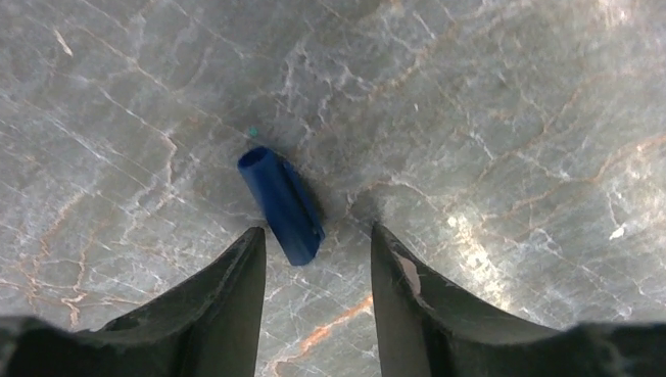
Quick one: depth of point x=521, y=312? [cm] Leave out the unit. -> 17.1
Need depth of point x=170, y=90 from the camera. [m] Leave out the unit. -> 0.122
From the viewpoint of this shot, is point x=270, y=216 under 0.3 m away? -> Yes
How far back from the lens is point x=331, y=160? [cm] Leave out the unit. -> 13.3
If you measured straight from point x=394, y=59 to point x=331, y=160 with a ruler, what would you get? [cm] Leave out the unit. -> 3.6
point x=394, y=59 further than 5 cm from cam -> Yes
